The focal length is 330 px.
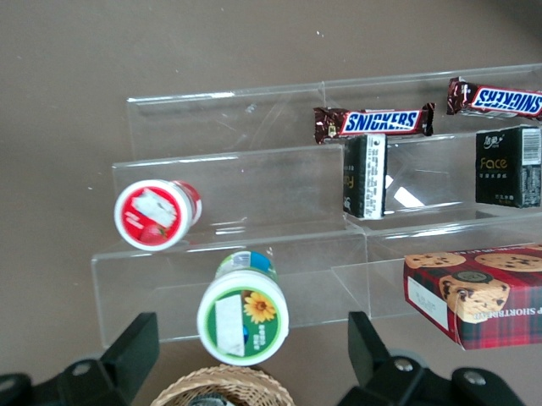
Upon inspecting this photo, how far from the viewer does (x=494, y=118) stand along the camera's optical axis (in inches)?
16.59

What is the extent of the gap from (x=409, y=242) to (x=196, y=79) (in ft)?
1.020

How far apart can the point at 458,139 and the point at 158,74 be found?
39.2cm

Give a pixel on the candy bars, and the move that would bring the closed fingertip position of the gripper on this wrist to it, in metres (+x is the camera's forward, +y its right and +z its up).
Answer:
[373, 123], offset (0.221, 0.123, 0.146)

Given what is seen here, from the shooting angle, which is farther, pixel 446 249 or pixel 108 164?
pixel 108 164

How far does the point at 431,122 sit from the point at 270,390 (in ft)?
1.211

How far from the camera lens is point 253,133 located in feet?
1.362

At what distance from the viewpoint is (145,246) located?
0.810 ft

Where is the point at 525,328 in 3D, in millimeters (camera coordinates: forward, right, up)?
(206, 159, -80)

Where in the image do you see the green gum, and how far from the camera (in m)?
[242,315], 0.192 m

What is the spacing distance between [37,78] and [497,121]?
0.583m

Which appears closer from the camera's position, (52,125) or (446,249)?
(446,249)

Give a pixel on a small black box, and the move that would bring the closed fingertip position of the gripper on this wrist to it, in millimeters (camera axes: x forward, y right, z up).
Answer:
(509, 167), offset (142, 225, 87)

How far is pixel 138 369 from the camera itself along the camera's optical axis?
120 mm

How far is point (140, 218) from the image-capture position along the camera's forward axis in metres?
0.245

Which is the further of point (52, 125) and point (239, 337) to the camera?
point (52, 125)

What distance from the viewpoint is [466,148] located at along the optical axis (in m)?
0.423

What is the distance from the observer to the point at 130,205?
243 mm

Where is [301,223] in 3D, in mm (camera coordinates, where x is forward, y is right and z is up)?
(413, 33, -26)

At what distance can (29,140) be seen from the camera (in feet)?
1.309
